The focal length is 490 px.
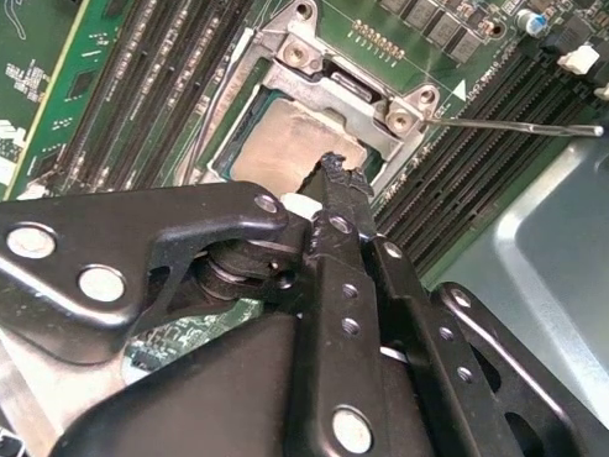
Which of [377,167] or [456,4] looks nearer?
[456,4]

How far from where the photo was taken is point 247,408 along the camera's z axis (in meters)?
0.07

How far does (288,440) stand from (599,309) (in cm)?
14.1

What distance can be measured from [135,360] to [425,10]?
0.21 m

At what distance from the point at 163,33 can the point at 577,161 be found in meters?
0.17

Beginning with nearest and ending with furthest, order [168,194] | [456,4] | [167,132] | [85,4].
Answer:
[168,194]
[85,4]
[456,4]
[167,132]

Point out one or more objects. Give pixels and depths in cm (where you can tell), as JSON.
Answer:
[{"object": "grey case wall", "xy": [599, 295], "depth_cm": 16.4}, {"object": "thin lever rod", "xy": [513, 124]}]

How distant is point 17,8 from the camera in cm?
16.1

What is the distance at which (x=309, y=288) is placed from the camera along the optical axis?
9.3 cm

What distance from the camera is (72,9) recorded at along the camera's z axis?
16.2cm

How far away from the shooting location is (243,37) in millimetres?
169

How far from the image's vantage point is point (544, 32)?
17.1cm

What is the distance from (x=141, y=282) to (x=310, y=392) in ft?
0.10

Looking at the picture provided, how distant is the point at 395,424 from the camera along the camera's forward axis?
0.249ft

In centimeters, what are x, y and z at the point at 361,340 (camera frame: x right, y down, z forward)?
(0.9, 1.8, 8.1)

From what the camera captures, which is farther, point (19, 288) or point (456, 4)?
point (456, 4)

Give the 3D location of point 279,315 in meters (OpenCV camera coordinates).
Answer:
(-0.004, 0.015, 0.087)

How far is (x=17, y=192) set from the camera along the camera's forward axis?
0.17 m
